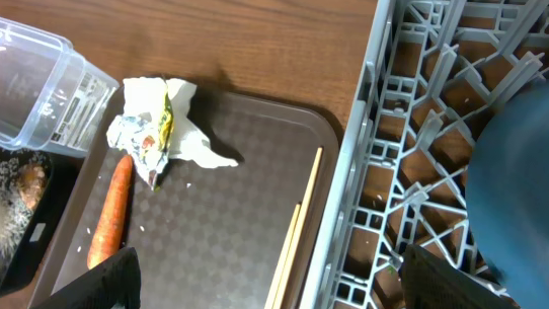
Question: Who's farther from the camera here, pixel (x=378, y=216) or pixel (x=177, y=273)?
Answer: pixel (x=177, y=273)

Question: what is distance of pixel (x=2, y=144) to the camera
Report lengths in cm.
Answer: 33.7

Question: What's the z-distance of pixel (x=85, y=23) from the camera in cm?
Answer: 49.1

Question: Distance of pixel (x=402, y=59) from the lens in cm?
Answer: 33.4

Question: What's the distance to pixel (x=78, y=124) from the camera position in cm?
Answer: 39.0

Question: Camera-to-pixel (x=195, y=120) range in cm?
Answer: 39.1

